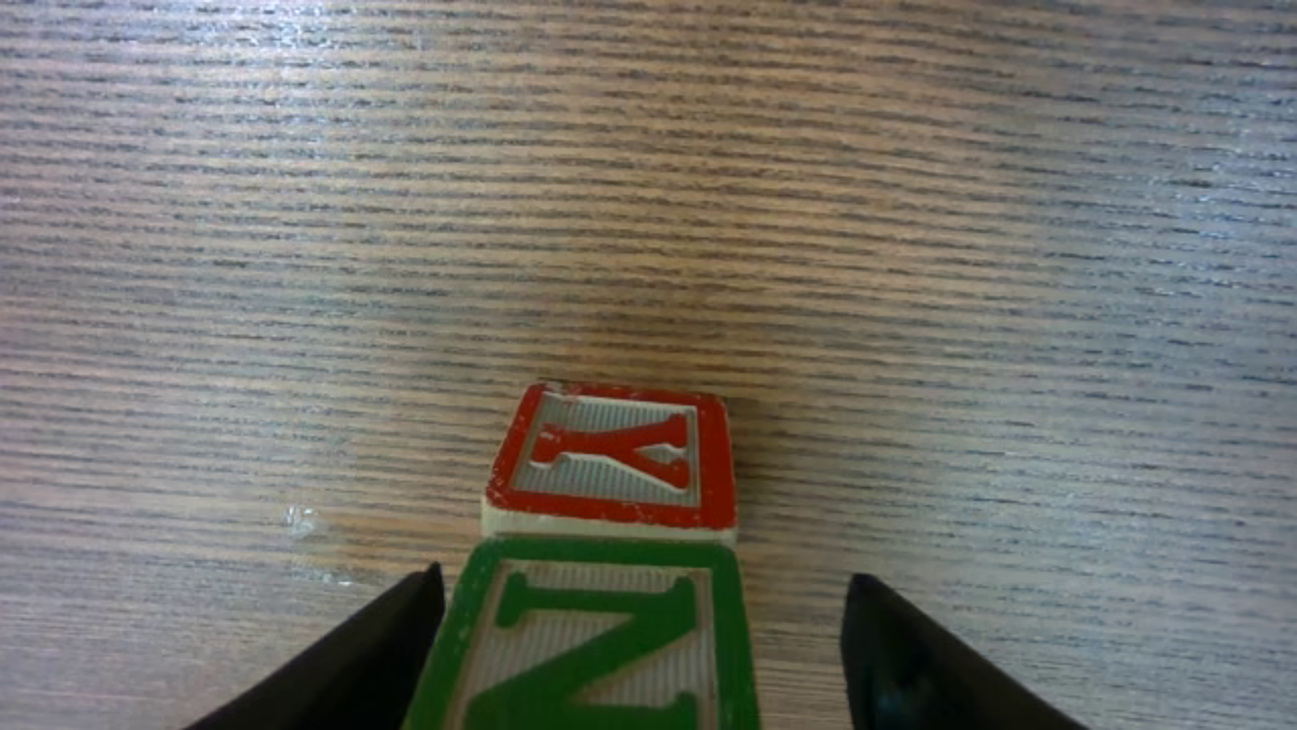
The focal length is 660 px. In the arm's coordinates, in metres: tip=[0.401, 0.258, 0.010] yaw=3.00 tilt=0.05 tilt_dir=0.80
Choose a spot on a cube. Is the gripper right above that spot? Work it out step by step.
Cube: pixel (592, 639)
Where the gripper would land: (645, 513)
Offset right in the image ≈ -0.004 m
Offset up in the image ≈ 0.023 m, ignoring height (the point only appears below the landing spot because of the viewpoint)
Image right, in the arm's axes = (cos(yaw), sin(yaw)) = (cos(3.00), sin(3.00)) = (-0.990, 0.141)
Image up, in the arm's axes = (-sin(yaw), cos(yaw)) = (-0.141, -0.990)
Move = offset right × image right + offset up × image up = -0.004 × (-0.990, 0.141) + 0.023 × (-0.141, -0.990) = (0.001, -0.023) m
New position = tip + move = (0.401, 0.258) + (0.001, -0.023) = (0.402, 0.235) m
Length of the move = √(0.001² + (-0.023)²) = 0.023 m
Lined up (within 0.02 m)? 0.023 ≥ 0.02, so no
